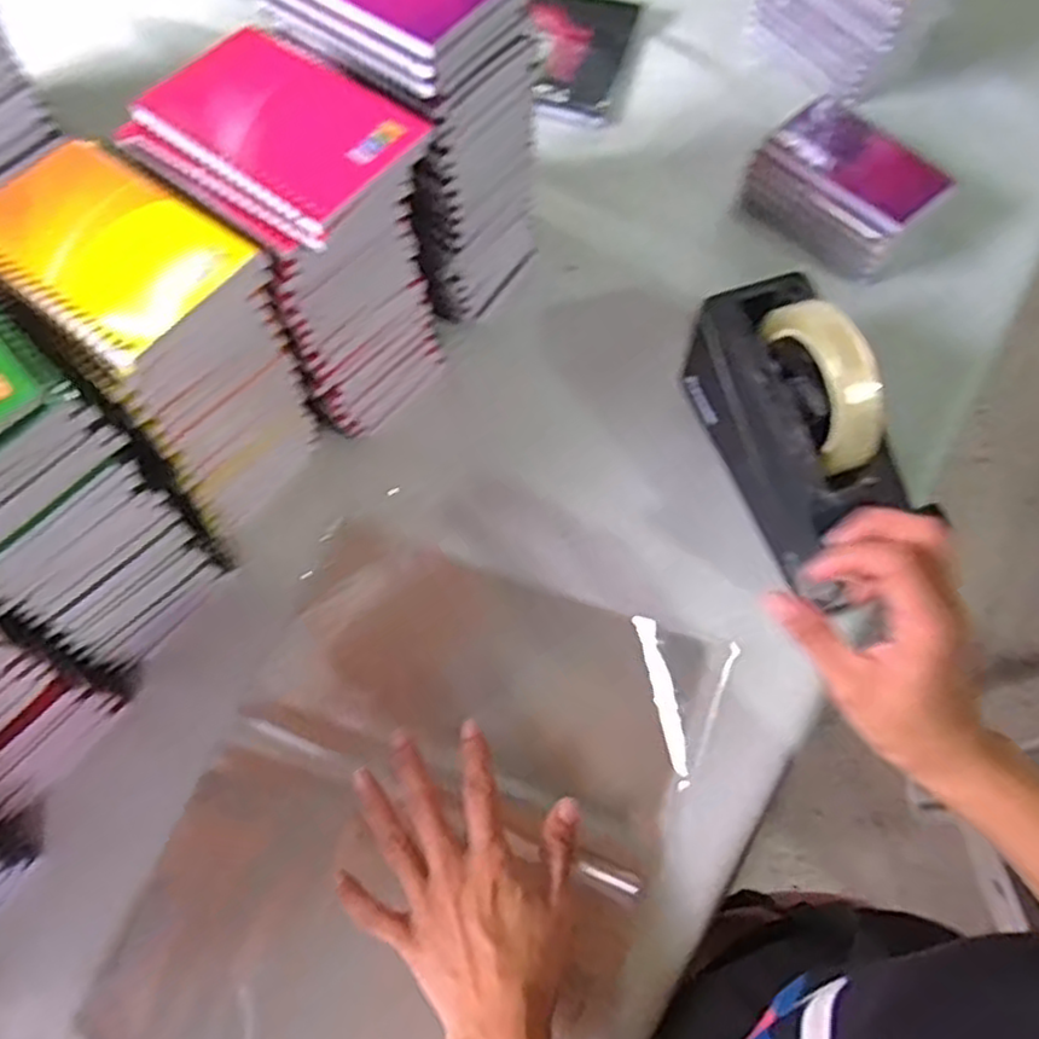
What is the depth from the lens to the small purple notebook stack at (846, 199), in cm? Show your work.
Opposite edges: (763, 140), (914, 245)
True span across the line of sight: about 14.4 cm
Span in the image = sqrt((914 - 763)^2 + (245 - 140)^2) = 184 px
Focal length: about 820 px
Distance = focal length * true span / span in the image = 820 * 14.4 / 184 = 64.2 cm
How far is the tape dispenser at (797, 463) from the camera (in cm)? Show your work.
Opposite edges: (695, 318), (849, 606)
True span across the line of sight: about 19.8 cm
Span in the image = sqrt((849 - 695)^2 + (606 - 318)^2) = 327 px
Distance = focal length * true span / span in the image = 820 * 19.8 / 327 = 49.7 cm
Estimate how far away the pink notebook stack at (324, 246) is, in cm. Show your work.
Opposite edges: (203, 54), (439, 371)
True span across the line of sight: about 24.2 cm
Span in the image = sqrt((439 - 203)^2 + (371 - 54)^2) = 395 px
Distance = focal length * true span / span in the image = 820 * 24.2 / 395 = 50.2 cm
